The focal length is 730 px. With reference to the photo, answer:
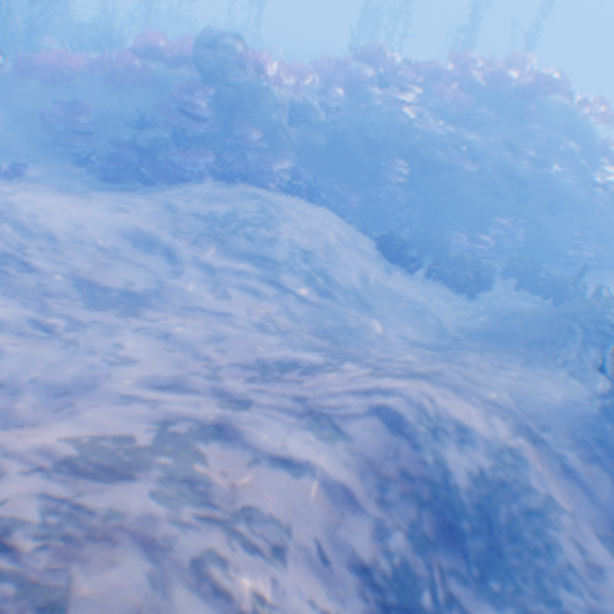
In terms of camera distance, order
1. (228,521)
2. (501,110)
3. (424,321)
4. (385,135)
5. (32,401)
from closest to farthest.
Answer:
(228,521)
(32,401)
(424,321)
(385,135)
(501,110)

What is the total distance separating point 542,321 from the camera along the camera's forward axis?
43.7 ft

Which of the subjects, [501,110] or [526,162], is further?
[501,110]

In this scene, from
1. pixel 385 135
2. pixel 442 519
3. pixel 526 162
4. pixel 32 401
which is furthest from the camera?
pixel 526 162

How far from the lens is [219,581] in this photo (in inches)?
174

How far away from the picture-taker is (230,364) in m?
8.82

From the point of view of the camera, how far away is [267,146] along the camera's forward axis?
56.4 ft

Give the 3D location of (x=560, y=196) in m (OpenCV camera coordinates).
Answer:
(7.14, -3.19, 20.43)

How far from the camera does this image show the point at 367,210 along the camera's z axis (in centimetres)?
1951

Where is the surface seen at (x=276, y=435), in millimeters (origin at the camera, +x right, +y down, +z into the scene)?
(-258, 1034, 6140)

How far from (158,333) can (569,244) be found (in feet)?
47.2

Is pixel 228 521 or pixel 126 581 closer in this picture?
pixel 126 581

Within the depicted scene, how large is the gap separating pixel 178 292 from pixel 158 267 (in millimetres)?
861

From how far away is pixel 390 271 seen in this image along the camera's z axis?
1508cm

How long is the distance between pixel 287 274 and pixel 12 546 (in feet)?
30.6

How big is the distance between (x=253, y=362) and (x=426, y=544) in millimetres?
3515

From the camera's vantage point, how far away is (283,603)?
4728 mm

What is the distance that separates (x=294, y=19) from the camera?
61106mm

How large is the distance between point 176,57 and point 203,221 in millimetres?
8135

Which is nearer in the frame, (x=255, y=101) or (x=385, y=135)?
(x=255, y=101)

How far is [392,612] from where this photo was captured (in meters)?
5.64

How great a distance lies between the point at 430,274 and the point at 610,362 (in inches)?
266

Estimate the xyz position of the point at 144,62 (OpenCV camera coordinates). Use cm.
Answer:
(-458, -693, 1985)
